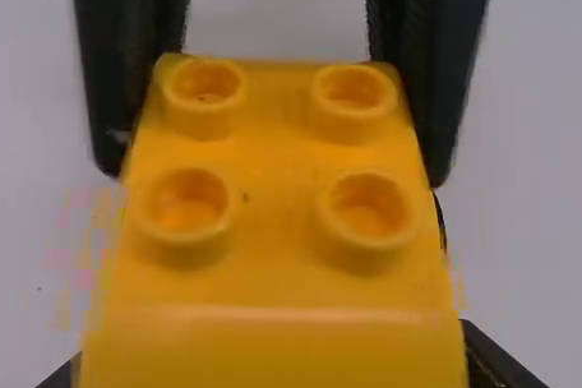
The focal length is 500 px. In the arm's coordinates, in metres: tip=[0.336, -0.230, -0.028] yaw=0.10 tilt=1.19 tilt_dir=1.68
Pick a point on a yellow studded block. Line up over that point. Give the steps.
Yellow studded block: at (275, 283)
Spot straight below the gripper: (288, 352)
Error right in the picture ~ 0.000 m
Error up in the picture ~ -0.017 m (measured parallel to the ground, though from here the point appears above the landing spot)
Picture right, in the arm's axes = (cos(yaw), sin(yaw)) = (cos(0.10), sin(0.10)) = (0.995, 0.100)
Picture up, in the arm's axes = (-sin(yaw), cos(yaw)) = (-0.100, 0.995)
Move = error right * picture right + error up * picture up = 0.000 * (0.995, 0.100) + (-0.017) * (-0.100, 0.995) = (0.002, -0.017) m
Goal = tip + move = (0.336, -0.230) + (0.002, -0.017) = (0.338, -0.247) m
Length of the move = sqrt(0.002**2 + (-0.017)**2) = 0.017 m
Lined up before the move (within 0.02 m)? 0.017 < 0.02, so yes
